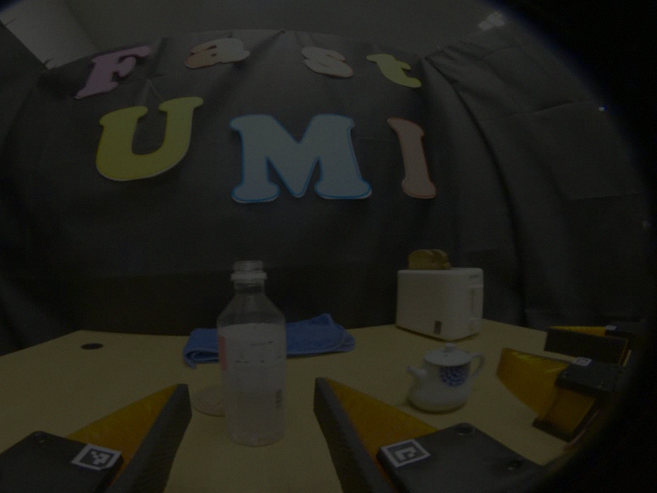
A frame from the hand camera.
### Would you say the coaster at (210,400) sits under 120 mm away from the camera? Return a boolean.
False

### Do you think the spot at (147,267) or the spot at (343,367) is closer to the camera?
The spot at (343,367).

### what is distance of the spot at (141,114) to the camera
576 mm.

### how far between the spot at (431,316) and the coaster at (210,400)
460 mm.

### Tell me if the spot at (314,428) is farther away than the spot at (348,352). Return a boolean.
False

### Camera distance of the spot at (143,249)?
544 mm.

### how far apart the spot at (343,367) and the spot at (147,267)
510 mm.

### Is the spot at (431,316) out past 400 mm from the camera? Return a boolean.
True

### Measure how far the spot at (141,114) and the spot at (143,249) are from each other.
475 mm.

